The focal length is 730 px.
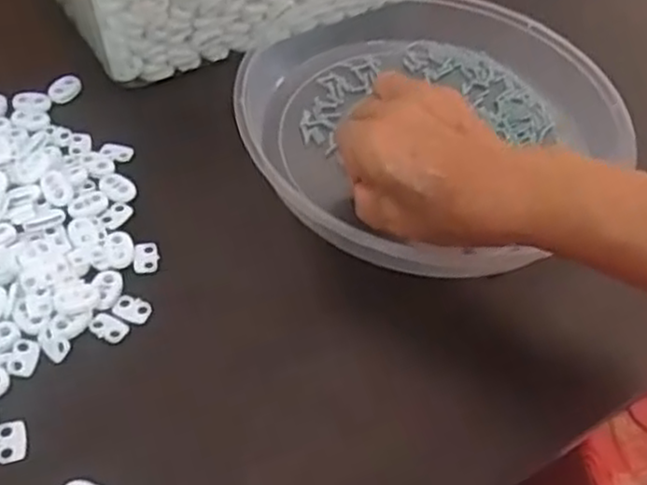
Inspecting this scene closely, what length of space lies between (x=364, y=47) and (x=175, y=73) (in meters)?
0.14

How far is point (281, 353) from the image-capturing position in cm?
45.0

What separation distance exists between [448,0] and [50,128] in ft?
0.96

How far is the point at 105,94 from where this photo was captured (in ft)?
1.56

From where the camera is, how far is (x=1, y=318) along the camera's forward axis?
35.6 centimetres

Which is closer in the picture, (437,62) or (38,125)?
(38,125)

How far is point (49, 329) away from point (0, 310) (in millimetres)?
26

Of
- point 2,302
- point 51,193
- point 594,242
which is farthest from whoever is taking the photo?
point 51,193

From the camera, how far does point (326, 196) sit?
0.43 meters

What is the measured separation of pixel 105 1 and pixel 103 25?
0.02m

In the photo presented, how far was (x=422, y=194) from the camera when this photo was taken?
0.35 metres

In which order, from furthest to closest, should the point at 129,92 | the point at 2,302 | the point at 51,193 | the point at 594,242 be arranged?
1. the point at 129,92
2. the point at 51,193
3. the point at 2,302
4. the point at 594,242

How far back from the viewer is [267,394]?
0.44 meters

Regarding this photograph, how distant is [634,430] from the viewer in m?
0.70

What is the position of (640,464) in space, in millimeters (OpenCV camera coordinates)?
(296, 206, 684)

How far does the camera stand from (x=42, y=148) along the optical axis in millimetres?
426

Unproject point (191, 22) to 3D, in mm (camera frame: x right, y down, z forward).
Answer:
(-83, -138, 458)

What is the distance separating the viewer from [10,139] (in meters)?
0.43

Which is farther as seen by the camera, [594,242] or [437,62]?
[437,62]

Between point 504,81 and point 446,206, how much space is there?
0.20 m

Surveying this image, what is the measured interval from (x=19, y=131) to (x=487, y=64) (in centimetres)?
31.6

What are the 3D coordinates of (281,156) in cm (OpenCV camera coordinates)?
(-2.6, -5.3, 44.6)

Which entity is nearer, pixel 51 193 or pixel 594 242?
pixel 594 242
